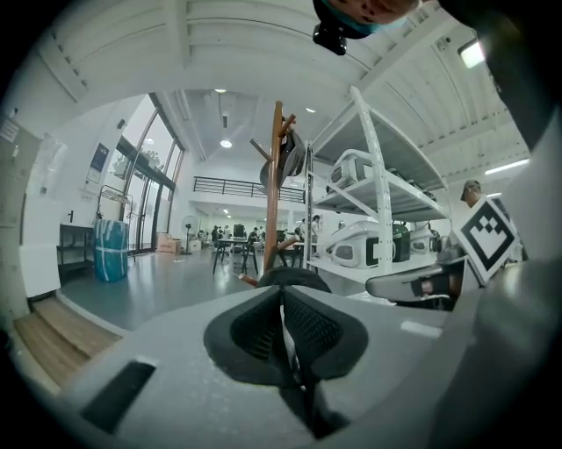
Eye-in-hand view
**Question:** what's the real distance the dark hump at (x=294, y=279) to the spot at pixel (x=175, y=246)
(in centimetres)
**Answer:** 503.4 centimetres

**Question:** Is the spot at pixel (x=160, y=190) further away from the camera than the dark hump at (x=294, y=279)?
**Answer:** yes

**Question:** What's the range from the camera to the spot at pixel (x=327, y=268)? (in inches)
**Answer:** It's 27.2 inches away.

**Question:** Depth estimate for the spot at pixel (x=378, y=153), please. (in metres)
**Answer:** That's 0.434 metres.

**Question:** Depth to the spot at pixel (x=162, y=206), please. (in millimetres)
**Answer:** 3936 millimetres from the camera.

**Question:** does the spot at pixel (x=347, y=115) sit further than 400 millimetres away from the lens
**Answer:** yes

